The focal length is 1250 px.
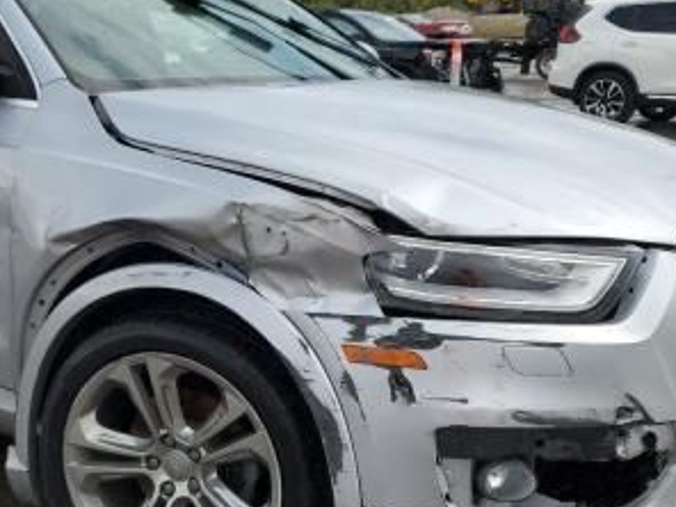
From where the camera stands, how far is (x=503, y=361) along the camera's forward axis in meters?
2.50

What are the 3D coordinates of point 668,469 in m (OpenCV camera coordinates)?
(0.67, 0.44, 2.65)

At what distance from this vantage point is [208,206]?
8.96ft

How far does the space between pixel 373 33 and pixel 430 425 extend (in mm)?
16060

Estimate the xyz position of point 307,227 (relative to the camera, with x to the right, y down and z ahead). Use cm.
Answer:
(-7, -5, 262)

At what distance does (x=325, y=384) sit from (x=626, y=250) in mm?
676

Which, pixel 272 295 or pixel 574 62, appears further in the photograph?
pixel 574 62

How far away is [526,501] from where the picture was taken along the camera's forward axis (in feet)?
8.52

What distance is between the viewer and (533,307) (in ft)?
8.35

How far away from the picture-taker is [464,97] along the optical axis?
3.71 meters

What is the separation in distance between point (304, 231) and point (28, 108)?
927 mm

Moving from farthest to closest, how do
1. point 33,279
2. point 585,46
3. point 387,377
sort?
point 585,46, point 33,279, point 387,377

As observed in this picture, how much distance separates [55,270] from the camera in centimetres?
300

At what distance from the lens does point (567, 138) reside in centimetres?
323

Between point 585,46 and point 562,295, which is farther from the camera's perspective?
point 585,46

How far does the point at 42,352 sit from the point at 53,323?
8 cm

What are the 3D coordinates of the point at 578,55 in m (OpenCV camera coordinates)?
(3.13, -2.59, 16.95)

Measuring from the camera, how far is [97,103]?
305cm

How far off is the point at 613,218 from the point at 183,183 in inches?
36.5

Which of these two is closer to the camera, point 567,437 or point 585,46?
point 567,437

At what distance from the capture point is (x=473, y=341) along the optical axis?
8.22 ft

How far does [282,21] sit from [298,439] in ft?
6.33

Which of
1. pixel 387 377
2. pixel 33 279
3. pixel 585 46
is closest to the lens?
pixel 387 377
